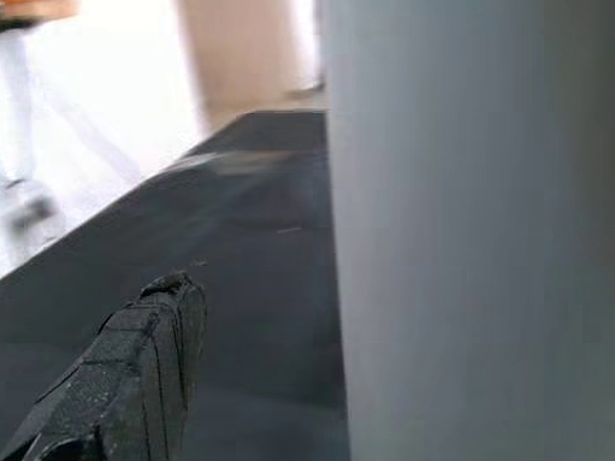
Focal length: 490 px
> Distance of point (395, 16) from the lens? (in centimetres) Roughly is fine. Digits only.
5
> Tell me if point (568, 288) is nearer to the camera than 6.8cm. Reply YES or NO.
YES.
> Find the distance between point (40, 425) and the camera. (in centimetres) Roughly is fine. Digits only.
6
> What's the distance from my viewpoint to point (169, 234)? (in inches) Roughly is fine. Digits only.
16
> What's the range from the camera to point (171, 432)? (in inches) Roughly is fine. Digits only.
3
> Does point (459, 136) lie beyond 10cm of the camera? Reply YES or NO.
NO.
